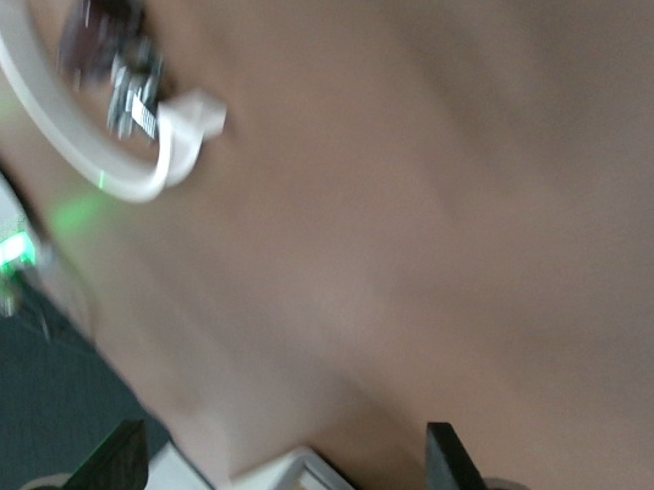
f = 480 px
Can you tell if point (549, 304) is more than 10 cm away from the camera? Answer: Yes
Can you tell if point (646, 406) is more than 30 cm away from the camera? Answer: No
Can you tell if point (338, 405) is more than 60 cm away from the camera? Answer: No
Can you tell if point (440, 160) is more than 10 cm away from the camera? Answer: Yes
Can you tell if point (352, 353) is more than 72 cm away from the camera? Answer: No
Can you tell if point (463, 75) is more than 30 cm away from the camera? Answer: No
